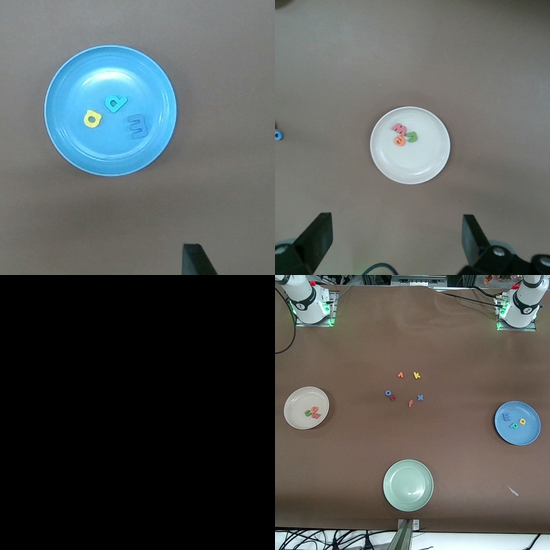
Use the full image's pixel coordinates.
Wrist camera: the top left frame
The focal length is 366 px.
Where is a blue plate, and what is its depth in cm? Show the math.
Position in the image: (110, 157)
Edge pixels: (44, 110), (176, 110)
Apparent size = 176 − 44 = 132 px
Physical size ≈ 19.8 cm
Depth = focal length × physical size / apparent size = 366 × 19.8 / 132 = 54.9 cm
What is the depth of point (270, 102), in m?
0.564
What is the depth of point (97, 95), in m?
0.563
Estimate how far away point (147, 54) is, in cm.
56.2
